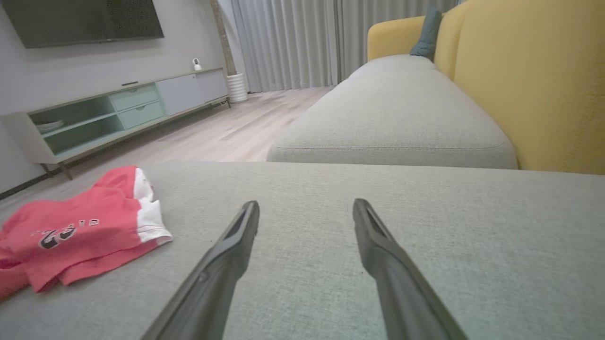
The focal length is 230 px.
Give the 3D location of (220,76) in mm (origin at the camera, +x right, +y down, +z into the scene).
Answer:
(-1024, -1410, 2887)

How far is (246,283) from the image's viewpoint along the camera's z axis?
7.16 inches

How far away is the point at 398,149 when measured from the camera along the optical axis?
48.3cm

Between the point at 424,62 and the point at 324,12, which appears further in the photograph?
the point at 324,12

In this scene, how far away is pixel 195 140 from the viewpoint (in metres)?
1.984

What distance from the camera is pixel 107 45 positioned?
197.7 centimetres

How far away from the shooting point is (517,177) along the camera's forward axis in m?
0.263

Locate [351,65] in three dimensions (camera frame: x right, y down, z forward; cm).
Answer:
(69.9, -178.2, 334.6)

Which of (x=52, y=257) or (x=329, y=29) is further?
(x=329, y=29)

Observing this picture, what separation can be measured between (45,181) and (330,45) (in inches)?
135.36

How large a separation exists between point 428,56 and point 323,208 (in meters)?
2.215

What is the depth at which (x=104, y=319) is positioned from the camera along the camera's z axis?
0.576ft

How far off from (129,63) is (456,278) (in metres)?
2.961

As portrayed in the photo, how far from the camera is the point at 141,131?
7.688ft

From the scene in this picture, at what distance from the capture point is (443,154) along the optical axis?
0.455 m

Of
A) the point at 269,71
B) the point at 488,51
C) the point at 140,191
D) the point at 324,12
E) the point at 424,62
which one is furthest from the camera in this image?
the point at 269,71

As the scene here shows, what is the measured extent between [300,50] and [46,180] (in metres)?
3.295

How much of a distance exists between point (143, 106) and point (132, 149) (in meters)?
0.395

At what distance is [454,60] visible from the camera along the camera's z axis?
1.251m

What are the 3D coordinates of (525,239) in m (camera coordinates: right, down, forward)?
(0.173, 0.040, 0.175)

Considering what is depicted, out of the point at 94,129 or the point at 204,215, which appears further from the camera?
the point at 94,129

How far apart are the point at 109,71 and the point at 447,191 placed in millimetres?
2797

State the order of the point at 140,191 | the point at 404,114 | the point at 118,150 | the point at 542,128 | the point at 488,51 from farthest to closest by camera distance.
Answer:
1. the point at 118,150
2. the point at 488,51
3. the point at 404,114
4. the point at 542,128
5. the point at 140,191
